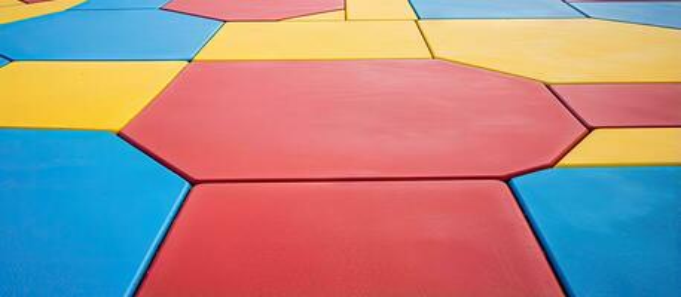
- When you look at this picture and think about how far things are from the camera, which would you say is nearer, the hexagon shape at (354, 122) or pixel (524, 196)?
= pixel (524, 196)
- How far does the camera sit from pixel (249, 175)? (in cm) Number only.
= 65.5
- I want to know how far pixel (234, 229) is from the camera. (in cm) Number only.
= 58.7
